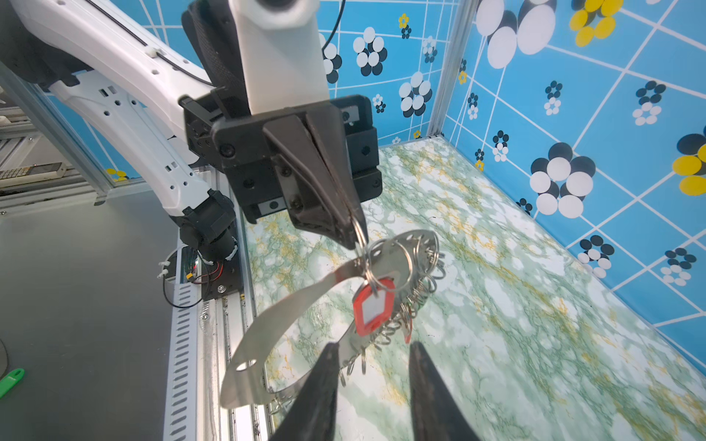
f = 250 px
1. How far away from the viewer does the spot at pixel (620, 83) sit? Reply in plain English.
Somewhere near 0.488 m.
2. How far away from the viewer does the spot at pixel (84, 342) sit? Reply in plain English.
Somewhere near 0.403 m.
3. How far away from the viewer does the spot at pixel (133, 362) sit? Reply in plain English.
Somewhere near 0.391 m.
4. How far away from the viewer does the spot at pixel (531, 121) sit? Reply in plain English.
Somewhere near 0.659 m.
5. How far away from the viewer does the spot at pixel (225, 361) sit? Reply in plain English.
Somewhere near 0.403 m.
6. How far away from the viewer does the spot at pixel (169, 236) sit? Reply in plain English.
Somewhere near 0.548 m.
